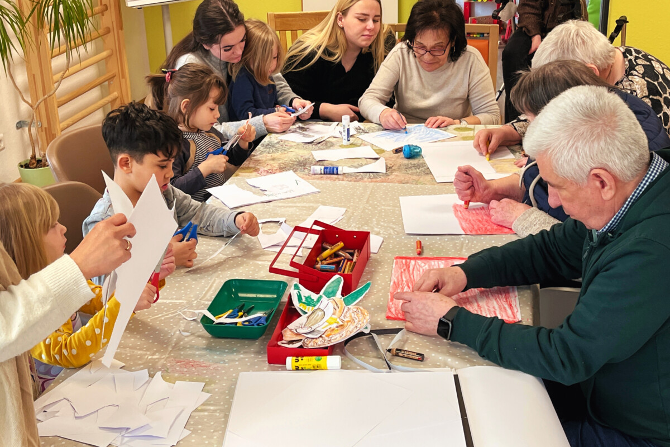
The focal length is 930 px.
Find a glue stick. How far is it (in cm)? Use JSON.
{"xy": [314, 362], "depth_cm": 159.5}
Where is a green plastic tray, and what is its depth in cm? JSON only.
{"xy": [248, 296], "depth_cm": 183.1}
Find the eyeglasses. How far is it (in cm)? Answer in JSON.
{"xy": [425, 51], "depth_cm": 299.6}
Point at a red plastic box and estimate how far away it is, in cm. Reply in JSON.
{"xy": [330, 238], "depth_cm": 197.1}
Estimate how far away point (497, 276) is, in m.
1.80
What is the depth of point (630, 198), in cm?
155.0
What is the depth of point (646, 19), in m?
4.01
